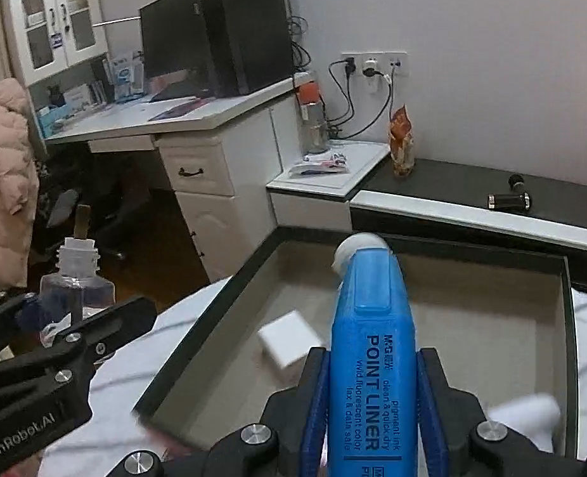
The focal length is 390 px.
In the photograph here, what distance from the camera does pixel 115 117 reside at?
1.602 meters

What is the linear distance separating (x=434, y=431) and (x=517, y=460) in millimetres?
20

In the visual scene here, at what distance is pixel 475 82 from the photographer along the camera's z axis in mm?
1080

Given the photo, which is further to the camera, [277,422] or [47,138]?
[47,138]

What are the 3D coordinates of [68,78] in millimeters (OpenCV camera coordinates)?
(-1452, -992, 2006)

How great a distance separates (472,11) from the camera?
959 millimetres

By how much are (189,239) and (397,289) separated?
1.983 m

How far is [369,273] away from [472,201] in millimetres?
1036

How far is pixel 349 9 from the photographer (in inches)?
46.47

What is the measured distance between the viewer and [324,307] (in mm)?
363

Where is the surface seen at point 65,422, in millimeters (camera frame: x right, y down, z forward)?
(-82, 59, 107)

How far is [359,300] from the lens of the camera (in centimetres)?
11.7

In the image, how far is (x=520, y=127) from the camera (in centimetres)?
106.2

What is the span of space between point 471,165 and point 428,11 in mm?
551

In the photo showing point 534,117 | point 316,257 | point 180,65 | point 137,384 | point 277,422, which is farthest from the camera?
point 180,65

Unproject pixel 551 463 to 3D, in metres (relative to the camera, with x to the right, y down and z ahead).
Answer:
(0.050, 0.046, 0.056)

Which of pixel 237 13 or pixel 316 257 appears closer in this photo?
pixel 316 257

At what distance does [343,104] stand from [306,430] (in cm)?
143.5

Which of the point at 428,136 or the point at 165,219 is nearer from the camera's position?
the point at 428,136

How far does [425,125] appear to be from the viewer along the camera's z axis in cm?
125.9

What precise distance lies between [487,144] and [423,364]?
1270 mm

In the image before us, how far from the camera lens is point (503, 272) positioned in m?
0.302

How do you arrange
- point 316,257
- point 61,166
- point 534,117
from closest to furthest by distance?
point 316,257, point 534,117, point 61,166
